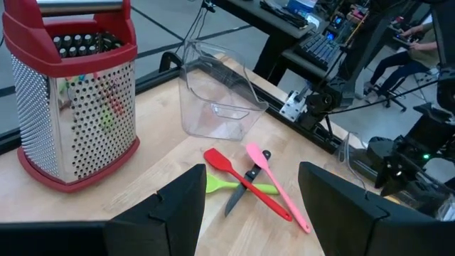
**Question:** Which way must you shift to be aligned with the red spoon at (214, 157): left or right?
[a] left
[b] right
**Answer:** [a]

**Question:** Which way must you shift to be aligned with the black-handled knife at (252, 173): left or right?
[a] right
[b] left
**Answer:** [a]

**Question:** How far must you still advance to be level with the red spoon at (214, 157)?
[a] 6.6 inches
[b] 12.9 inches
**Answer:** [b]

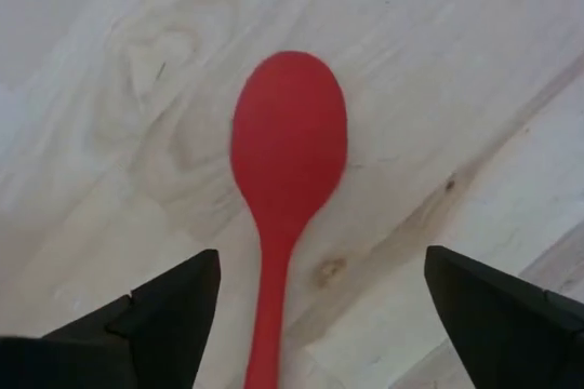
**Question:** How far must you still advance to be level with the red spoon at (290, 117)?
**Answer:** 1.1 inches

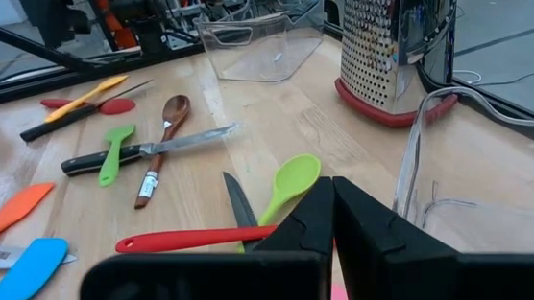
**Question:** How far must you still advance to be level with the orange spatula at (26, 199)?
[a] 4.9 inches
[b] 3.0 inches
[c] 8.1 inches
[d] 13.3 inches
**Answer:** [c]

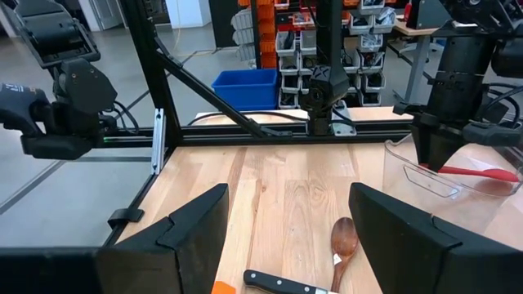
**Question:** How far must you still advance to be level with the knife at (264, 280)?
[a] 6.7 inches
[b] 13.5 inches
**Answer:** [a]

